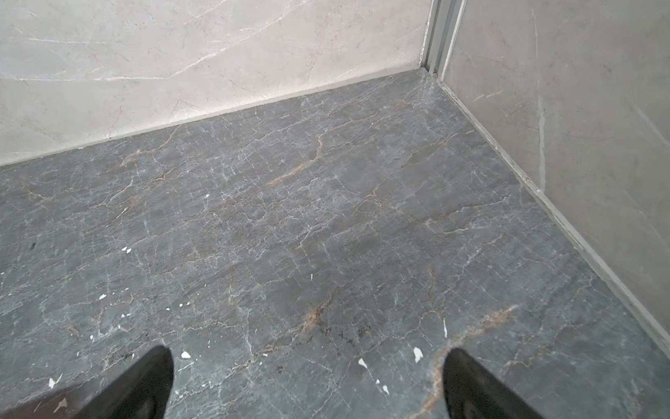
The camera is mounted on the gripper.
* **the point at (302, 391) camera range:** 23.3cm
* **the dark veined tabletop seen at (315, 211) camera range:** 33.0cm
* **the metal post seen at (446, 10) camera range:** 43.8cm
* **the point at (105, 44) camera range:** 35.4cm
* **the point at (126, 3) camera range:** 33.1cm
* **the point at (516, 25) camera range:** 36.6cm
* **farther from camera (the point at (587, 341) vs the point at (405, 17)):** the point at (405, 17)
